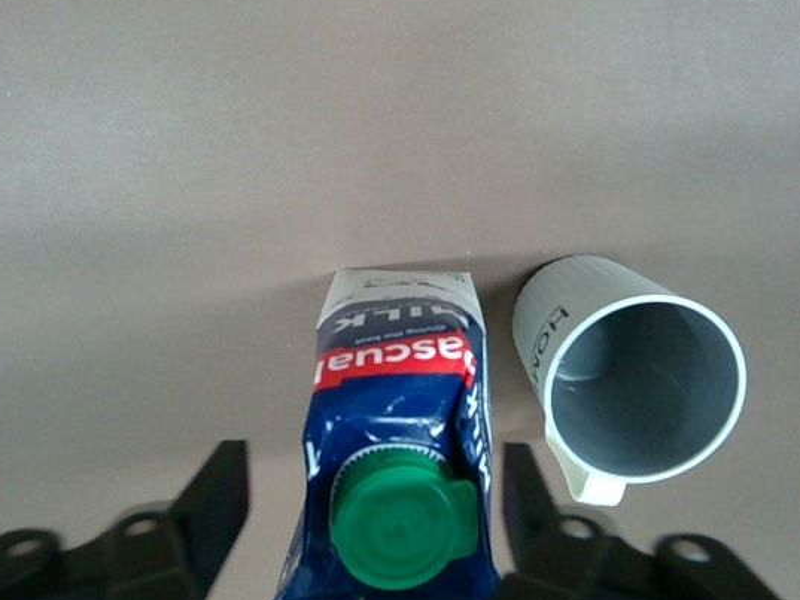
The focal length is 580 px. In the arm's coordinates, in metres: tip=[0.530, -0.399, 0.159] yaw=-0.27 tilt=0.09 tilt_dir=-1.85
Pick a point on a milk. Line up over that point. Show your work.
Milk: at (398, 442)
Spot straight below the gripper: (373, 488)
Offset right in the image ≈ 0.008 m
Offset up in the image ≈ 0.024 m
Image right, in the arm's axes = (cos(yaw), sin(yaw)) = (cos(-0.27), sin(-0.27)) = (0.964, -0.267)
Image up, in the arm's axes = (-sin(yaw), cos(yaw)) = (0.267, 0.964)
Move = offset right × image right + offset up × image up = 0.008 × (0.964, -0.267) + 0.024 × (0.267, 0.964) = (0.014, 0.021) m
Goal = tip + move = (0.530, -0.399) + (0.014, 0.021) = (0.544, -0.378) m
Distance to move = √(0.014² + 0.021²) = 0.025 m
Lined up already (within 0.02 m)? 0.025 ≥ 0.02, so no
